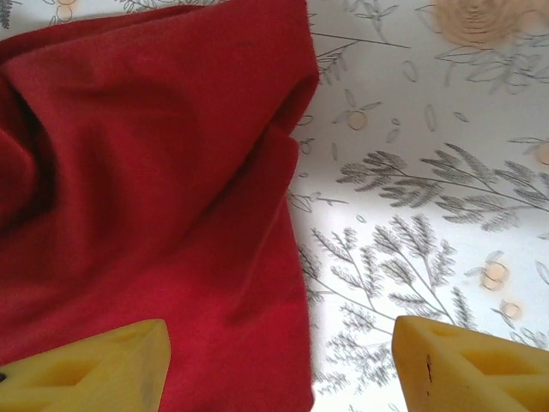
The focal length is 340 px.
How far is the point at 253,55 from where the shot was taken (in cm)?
13.9

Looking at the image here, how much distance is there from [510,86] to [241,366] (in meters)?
0.186

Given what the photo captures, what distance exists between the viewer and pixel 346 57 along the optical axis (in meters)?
0.164

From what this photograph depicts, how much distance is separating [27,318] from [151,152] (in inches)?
3.99

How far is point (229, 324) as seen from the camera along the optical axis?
6.41 inches

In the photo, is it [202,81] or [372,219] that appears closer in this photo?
[202,81]

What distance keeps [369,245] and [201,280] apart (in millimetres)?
85

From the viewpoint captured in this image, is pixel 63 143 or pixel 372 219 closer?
pixel 63 143

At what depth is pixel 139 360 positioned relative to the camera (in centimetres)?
7.6

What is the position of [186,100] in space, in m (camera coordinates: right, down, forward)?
(-0.038, -0.044, 0.140)

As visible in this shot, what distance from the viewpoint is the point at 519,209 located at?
157 mm

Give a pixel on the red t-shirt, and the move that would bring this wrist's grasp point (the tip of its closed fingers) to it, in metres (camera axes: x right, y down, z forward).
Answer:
(155, 197), offset (-0.055, -0.039, 0.054)

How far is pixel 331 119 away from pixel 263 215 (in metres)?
0.058

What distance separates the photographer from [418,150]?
0.162 meters

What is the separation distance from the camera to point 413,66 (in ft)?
0.525

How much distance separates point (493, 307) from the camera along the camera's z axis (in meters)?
0.160

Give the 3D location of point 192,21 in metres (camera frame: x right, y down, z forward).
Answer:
(-0.034, -0.075, 0.135)
